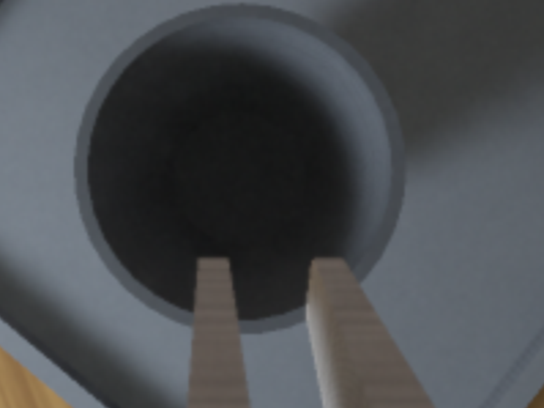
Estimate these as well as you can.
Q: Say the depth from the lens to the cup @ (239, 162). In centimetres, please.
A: 24.0 centimetres
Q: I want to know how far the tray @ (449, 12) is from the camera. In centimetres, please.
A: 24.6 centimetres
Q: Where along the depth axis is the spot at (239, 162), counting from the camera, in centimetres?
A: 24.0 centimetres
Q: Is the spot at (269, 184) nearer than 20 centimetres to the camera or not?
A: No
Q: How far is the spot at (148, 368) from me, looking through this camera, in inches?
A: 9.6 inches
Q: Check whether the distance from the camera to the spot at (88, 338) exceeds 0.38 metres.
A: No
